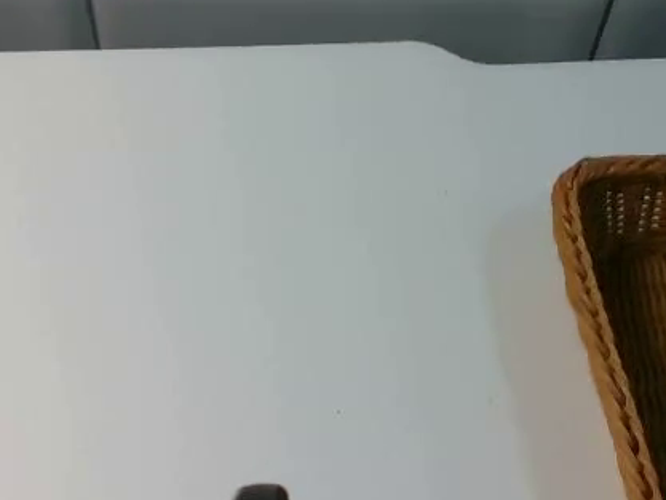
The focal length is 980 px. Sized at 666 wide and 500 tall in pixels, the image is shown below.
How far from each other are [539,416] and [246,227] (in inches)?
8.39

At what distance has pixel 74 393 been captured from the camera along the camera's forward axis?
53.9 centimetres

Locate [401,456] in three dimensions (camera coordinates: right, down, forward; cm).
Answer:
(3.7, 11.1, 52.4)

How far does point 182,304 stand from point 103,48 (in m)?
0.285

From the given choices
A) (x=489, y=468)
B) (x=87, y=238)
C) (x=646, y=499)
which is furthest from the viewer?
(x=87, y=238)

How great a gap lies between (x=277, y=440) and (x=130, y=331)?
110 millimetres

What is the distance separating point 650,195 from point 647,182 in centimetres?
1.0

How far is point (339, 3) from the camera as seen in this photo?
0.750m

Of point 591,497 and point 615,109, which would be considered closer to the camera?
point 591,497

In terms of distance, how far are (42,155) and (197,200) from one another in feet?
0.358

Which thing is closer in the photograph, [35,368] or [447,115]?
[35,368]

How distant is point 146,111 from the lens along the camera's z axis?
2.220 ft

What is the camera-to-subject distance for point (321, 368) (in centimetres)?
55.6

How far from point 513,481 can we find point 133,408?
20.9cm

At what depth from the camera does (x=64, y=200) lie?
0.624m

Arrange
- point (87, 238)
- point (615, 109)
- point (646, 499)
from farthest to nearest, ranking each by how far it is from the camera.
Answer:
point (615, 109) > point (87, 238) > point (646, 499)

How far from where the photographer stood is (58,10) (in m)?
0.748

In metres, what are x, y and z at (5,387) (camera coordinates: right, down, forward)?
(-0.179, 0.075, 0.539)

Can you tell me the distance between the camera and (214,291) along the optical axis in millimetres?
585

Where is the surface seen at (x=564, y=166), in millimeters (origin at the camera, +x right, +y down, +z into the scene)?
(156, -56, 661)

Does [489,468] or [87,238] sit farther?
[87,238]

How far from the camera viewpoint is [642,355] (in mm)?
562

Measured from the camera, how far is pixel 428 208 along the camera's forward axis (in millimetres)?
633
